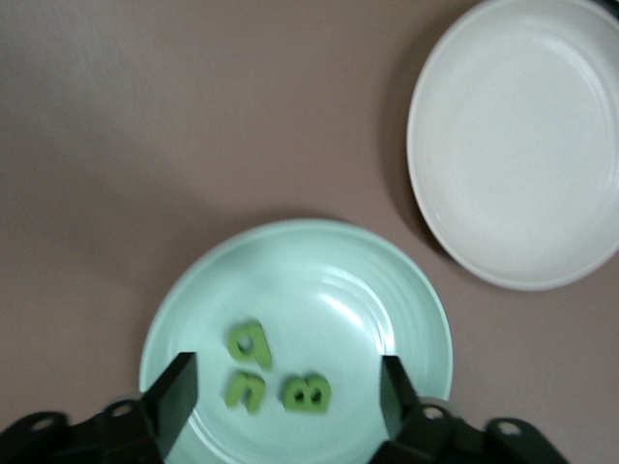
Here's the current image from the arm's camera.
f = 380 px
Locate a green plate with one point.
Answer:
387,290
